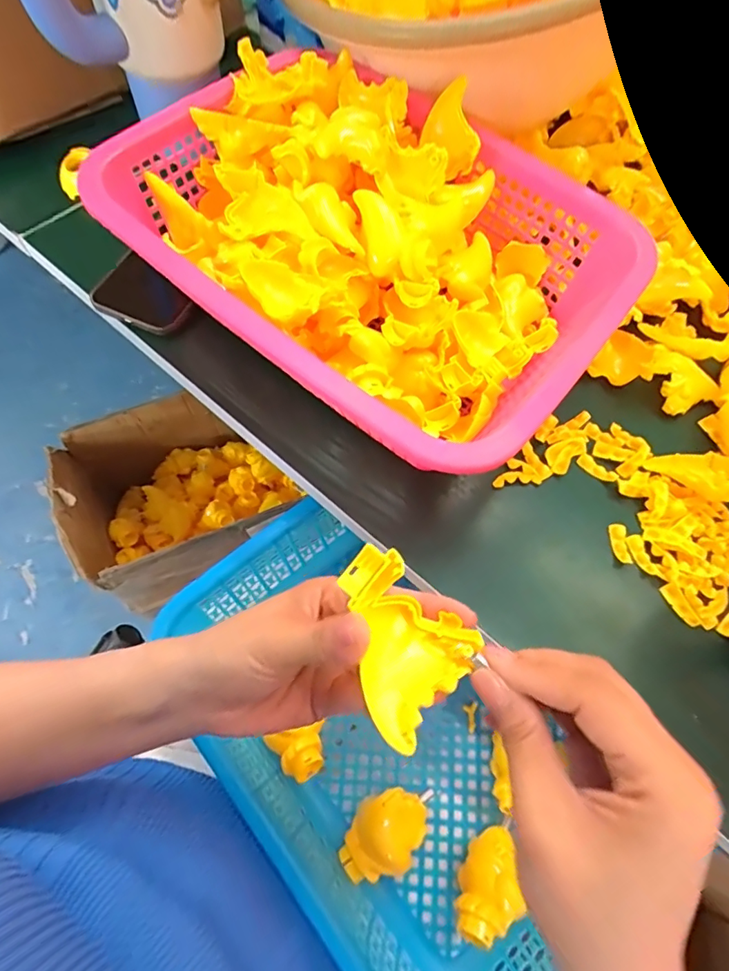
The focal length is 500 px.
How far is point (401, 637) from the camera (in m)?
0.20
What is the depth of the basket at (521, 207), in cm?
36.9
